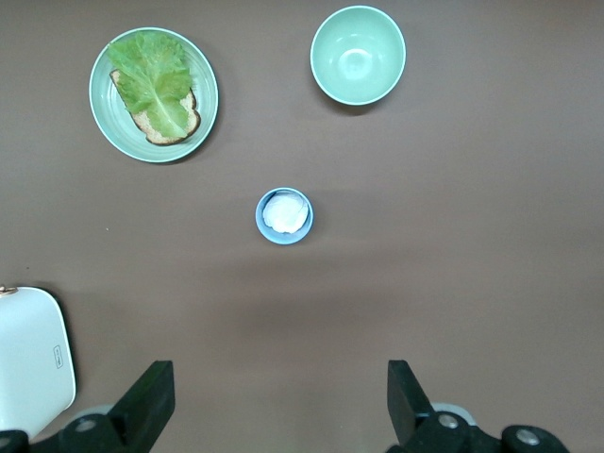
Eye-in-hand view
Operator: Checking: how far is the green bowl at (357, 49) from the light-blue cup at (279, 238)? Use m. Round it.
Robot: Looks like 0.31 metres.
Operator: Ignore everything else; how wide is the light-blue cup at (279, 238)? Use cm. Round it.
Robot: About 9 centimetres.
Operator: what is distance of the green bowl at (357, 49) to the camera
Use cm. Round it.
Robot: 55 centimetres or so.
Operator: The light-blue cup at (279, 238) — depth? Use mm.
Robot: Around 557 millimetres.
